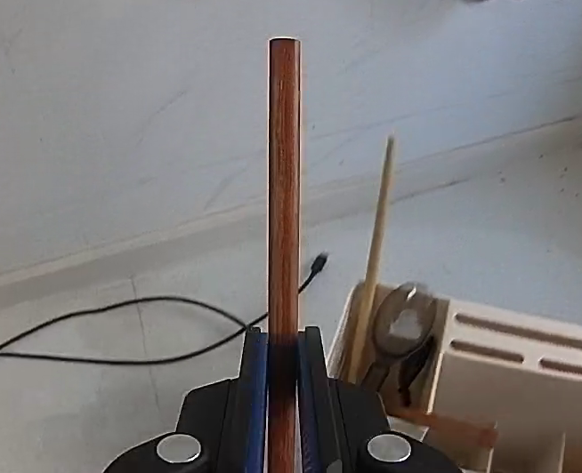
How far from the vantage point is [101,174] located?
17.49 inches

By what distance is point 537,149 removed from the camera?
0.594 metres

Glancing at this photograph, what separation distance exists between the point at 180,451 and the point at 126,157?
394mm

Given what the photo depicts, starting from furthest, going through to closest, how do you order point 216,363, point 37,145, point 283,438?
1. point 216,363
2. point 37,145
3. point 283,438

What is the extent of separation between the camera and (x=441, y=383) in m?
0.283

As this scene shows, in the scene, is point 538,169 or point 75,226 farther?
point 538,169

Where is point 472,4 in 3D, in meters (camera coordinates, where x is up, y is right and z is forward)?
(0.201, 0.161, 0.430)

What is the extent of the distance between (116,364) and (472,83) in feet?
1.387

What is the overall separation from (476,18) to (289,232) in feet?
1.329

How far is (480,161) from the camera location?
576mm

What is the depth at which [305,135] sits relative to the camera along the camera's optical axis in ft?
1.586

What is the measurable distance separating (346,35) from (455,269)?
0.241 m

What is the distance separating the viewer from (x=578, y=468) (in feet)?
0.998

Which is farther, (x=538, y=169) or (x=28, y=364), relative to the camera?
(x=538, y=169)

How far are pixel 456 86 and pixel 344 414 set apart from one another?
0.461 metres

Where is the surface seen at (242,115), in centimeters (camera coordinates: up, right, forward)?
(10.1, -4.0, 44.7)

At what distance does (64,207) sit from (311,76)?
9.57 inches

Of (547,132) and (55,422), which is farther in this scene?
(547,132)

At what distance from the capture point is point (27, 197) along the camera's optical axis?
43.5cm

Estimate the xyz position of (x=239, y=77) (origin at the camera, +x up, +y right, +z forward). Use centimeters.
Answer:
(12.6, -4.0, 42.0)

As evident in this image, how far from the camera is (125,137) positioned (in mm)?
426

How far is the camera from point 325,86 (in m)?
0.451

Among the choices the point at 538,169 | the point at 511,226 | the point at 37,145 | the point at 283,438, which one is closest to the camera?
the point at 283,438
